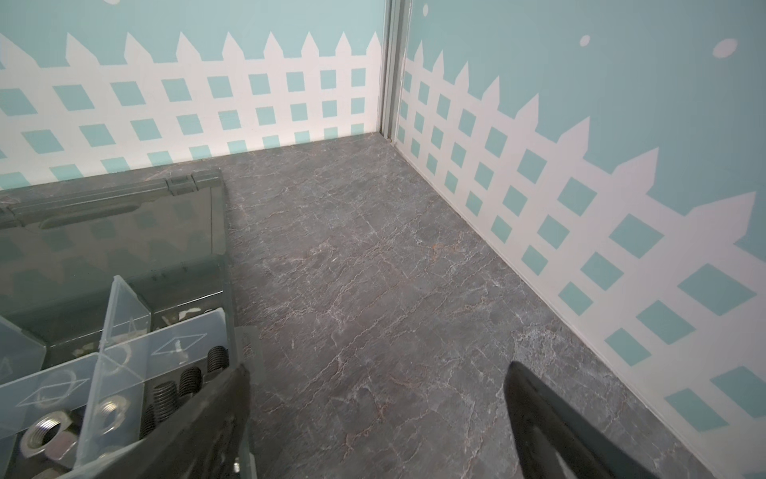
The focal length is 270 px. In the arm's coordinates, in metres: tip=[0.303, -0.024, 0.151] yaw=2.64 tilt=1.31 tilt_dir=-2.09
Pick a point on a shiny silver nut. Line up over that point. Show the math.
Shiny silver nut: pixel (62, 446)
Where the gripper would land: (363, 467)
Offset right in the image ≈ -0.190 m
Offset up in the image ≈ 0.006 m
Image right, in the arm's axes = (cos(yaw), sin(yaw)) = (cos(2.64), sin(2.64)) = (-0.877, 0.481)
Image up, in the arm's axes = (-sin(yaw), cos(yaw)) = (-0.481, -0.877)
Move = offset right × image right + offset up × image up = -0.190 × (-0.877, 0.481) + 0.006 × (-0.481, -0.877) = (0.164, -0.097) m
New position = tip + move = (0.303, -0.024) + (0.164, -0.097) = (0.467, -0.121) m
Distance to move = √(0.164² + (-0.097)²) = 0.191 m
Lined up already (within 0.02 m)? 0.191 ≥ 0.02, so no
